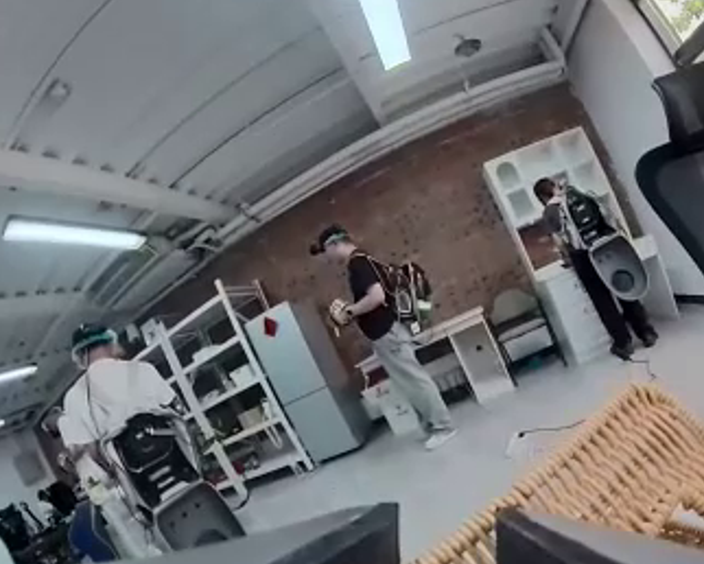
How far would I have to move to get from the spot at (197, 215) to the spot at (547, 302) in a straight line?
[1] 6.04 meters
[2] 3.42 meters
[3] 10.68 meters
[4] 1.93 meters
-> 2
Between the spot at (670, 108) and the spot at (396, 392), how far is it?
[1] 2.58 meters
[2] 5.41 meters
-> 1
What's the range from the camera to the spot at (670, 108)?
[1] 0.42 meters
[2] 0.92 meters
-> 1
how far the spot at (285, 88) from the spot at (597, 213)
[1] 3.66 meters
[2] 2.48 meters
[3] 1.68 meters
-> 2
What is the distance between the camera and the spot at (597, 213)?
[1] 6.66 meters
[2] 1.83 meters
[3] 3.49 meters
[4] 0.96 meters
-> 2
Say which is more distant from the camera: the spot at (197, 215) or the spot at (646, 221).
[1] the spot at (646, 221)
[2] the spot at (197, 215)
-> 2
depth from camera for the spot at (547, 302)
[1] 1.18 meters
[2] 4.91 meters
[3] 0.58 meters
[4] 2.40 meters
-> 4
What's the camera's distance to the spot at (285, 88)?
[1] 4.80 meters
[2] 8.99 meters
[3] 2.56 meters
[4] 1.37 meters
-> 3
